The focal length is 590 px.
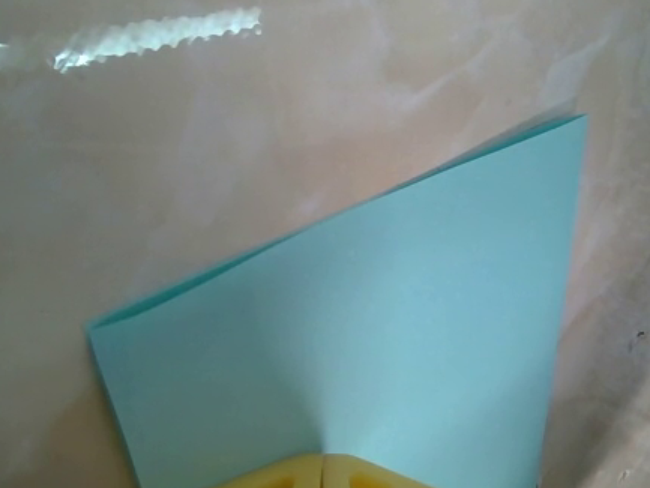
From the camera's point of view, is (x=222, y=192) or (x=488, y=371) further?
(x=488, y=371)

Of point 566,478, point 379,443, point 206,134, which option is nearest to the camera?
point 206,134

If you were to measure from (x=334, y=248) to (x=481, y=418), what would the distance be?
65 millimetres

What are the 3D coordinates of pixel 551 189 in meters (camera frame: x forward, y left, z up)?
(0.114, -0.044, 0.010)

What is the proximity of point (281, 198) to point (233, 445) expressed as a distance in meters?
0.034

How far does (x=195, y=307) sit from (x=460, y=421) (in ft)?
0.234

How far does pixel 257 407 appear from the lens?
0.079m

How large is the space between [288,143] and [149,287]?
0.91 inches

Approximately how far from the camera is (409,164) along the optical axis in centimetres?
8.5

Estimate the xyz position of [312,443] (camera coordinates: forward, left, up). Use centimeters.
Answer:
(8.9, 0.2, -3.0)

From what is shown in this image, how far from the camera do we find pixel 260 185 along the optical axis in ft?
0.226

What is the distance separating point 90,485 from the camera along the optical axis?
2.56 inches

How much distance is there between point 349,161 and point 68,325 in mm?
39

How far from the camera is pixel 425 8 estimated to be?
0.258 feet

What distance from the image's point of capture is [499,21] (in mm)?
90

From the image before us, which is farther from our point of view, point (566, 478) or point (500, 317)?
point (566, 478)

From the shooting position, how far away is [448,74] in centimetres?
8.5

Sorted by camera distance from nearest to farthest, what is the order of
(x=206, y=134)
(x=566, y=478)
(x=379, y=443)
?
(x=206, y=134) → (x=379, y=443) → (x=566, y=478)

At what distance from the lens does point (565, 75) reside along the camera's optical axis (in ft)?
0.350

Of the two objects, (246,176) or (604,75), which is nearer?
(246,176)

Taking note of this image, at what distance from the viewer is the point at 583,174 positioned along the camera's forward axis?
123mm

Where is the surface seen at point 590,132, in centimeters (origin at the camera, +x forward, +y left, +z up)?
(12.0, -5.3, 2.2)

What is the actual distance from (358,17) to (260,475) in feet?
0.199
